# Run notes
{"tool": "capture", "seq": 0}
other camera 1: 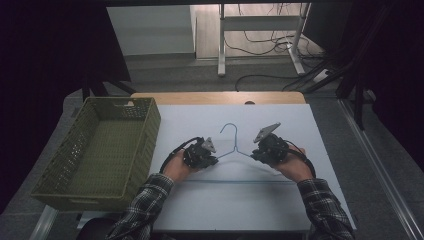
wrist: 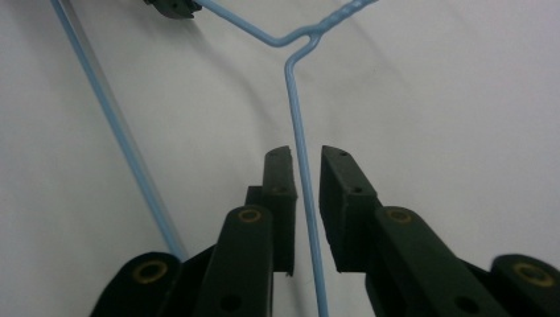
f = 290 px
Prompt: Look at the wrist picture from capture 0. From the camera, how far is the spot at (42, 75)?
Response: 6.7 in.

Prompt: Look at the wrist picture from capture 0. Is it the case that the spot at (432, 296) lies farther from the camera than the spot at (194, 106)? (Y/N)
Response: N.

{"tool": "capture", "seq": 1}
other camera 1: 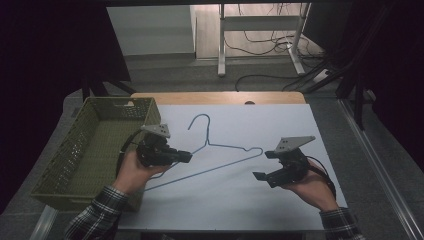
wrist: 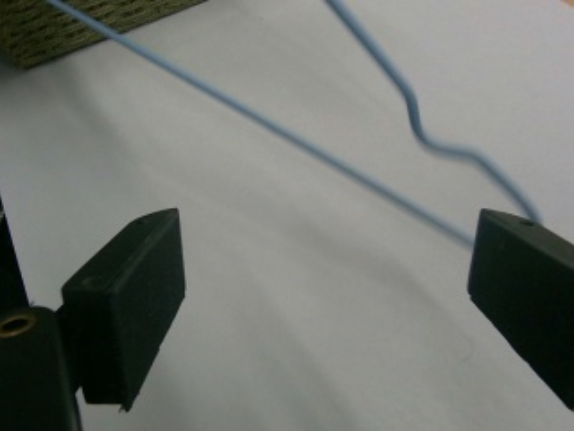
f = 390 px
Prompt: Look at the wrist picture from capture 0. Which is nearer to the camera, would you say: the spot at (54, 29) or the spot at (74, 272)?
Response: The spot at (74, 272).

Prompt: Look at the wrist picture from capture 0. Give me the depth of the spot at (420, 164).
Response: 6.7 in.

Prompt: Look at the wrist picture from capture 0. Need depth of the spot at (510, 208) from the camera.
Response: 6.6 in.

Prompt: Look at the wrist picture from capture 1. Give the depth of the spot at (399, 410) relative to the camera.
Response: 7.9 in.

